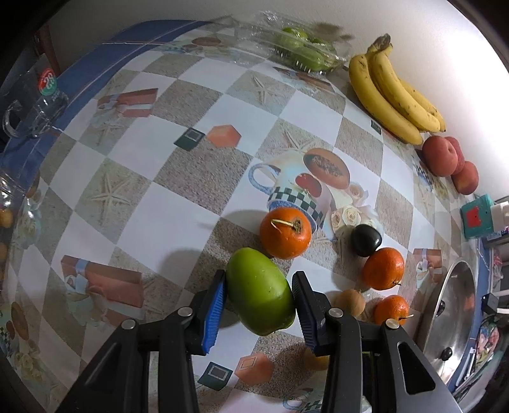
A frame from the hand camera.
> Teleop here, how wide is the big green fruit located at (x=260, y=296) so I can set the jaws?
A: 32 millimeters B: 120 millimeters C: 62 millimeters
A
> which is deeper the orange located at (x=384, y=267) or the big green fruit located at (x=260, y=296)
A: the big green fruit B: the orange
B
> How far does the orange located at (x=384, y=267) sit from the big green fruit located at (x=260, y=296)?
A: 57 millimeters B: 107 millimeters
B
